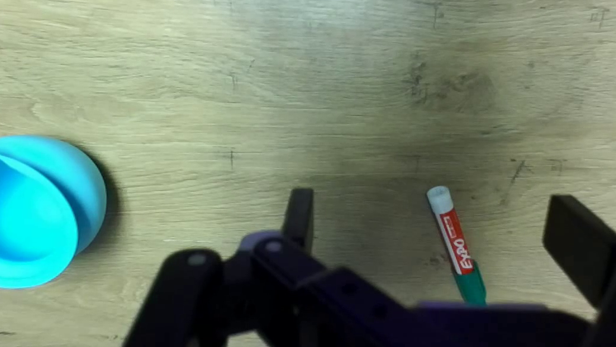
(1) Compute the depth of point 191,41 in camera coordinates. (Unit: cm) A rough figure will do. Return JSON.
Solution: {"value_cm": 33}
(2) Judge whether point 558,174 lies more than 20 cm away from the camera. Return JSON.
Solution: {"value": true}
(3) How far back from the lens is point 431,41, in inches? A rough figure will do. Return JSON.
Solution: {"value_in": 13}
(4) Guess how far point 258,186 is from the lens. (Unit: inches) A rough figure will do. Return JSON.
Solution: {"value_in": 15}
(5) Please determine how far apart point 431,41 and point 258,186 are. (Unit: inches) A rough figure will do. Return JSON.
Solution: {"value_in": 7}
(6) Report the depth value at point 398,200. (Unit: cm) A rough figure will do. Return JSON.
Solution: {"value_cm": 37}
